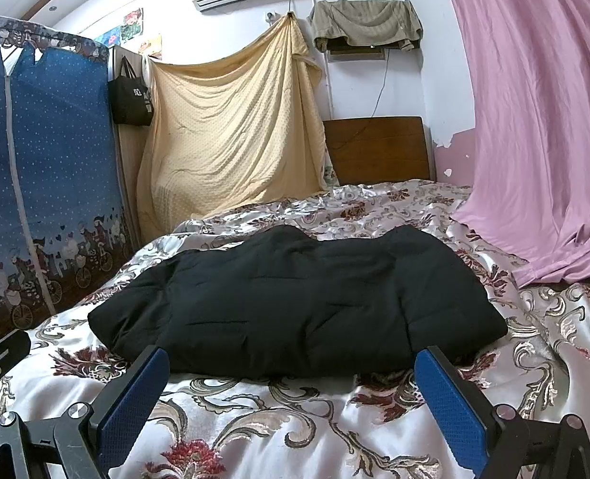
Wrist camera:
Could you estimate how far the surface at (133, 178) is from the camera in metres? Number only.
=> 1.60
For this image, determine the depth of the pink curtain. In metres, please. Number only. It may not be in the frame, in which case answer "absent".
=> 0.55
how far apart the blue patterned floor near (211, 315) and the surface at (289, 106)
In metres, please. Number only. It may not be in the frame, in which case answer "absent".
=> absent
